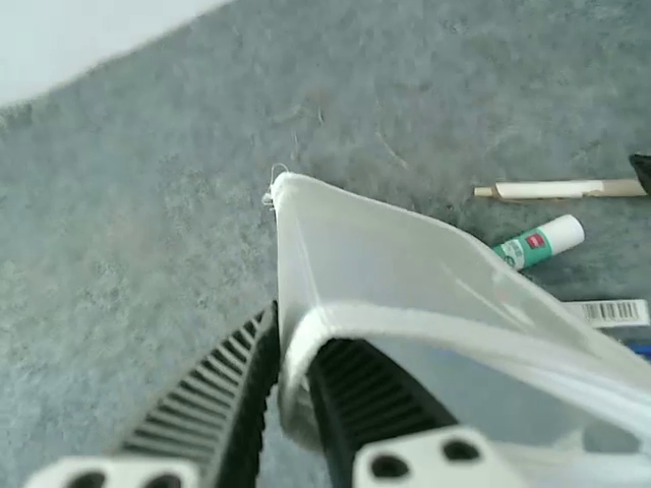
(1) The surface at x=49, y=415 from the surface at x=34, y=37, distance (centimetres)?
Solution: 31.8 centimetres
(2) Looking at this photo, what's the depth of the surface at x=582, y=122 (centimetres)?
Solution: 32.3 centimetres
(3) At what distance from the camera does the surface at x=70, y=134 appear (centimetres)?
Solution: 41.1 centimetres
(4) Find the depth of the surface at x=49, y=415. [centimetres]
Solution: 32.4 centimetres
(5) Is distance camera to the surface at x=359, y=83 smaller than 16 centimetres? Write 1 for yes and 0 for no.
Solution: 0
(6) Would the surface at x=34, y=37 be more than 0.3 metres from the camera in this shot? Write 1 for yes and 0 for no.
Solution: 1
